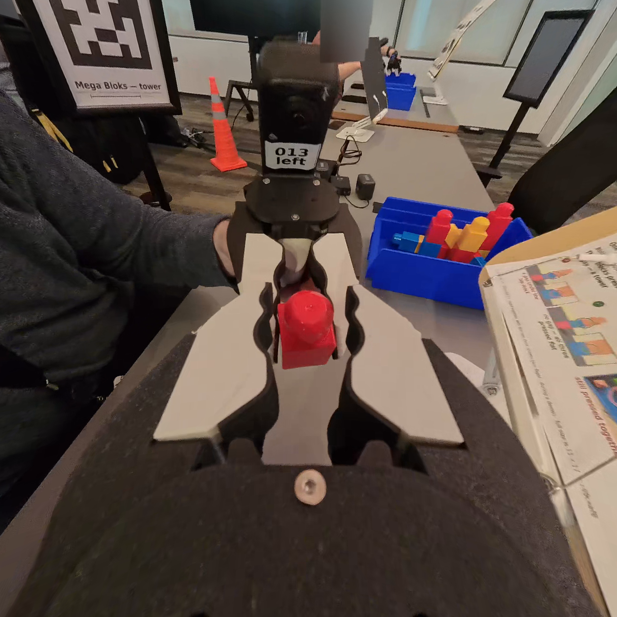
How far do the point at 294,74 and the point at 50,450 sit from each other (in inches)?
19.07

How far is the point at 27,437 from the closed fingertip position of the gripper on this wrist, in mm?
376

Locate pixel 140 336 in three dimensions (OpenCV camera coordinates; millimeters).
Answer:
(-293, 49, 450)

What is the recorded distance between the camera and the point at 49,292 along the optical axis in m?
0.289

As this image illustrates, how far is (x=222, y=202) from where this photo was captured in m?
2.205

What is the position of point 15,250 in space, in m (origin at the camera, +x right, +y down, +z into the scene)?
(-0.295, -0.058, 0.261)

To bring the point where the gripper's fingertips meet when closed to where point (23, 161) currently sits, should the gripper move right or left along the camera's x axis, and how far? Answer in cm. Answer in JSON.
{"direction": "left", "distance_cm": 29.3}

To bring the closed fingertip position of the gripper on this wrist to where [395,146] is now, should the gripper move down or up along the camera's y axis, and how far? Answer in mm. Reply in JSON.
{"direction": "up", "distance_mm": 806}

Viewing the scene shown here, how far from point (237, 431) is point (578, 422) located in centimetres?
22.9

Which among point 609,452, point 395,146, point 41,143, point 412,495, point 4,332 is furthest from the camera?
point 395,146

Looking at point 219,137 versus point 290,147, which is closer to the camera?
point 290,147

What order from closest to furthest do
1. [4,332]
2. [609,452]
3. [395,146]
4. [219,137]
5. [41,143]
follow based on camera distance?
[609,452]
[4,332]
[41,143]
[395,146]
[219,137]

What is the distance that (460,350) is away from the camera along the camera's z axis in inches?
17.25

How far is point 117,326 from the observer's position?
40.0 cm

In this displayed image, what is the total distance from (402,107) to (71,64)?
1.778m

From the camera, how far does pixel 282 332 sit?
0.150m

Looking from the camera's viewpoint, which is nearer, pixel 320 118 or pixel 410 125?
pixel 320 118

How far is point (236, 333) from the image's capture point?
9.2 centimetres

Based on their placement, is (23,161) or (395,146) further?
(395,146)

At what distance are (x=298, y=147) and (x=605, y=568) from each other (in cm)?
29.5

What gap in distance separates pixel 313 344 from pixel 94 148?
183.9 centimetres

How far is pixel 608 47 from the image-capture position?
3.078 meters

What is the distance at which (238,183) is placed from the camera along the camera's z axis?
2.461 m

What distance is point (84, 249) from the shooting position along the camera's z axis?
1.128ft

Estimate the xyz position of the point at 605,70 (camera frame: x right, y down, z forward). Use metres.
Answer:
(3.712, -2.974, 3.231)

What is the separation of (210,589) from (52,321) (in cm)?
38.8

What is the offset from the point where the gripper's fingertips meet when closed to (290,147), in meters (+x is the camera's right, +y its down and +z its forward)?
(-0.013, -0.103, 0.039)
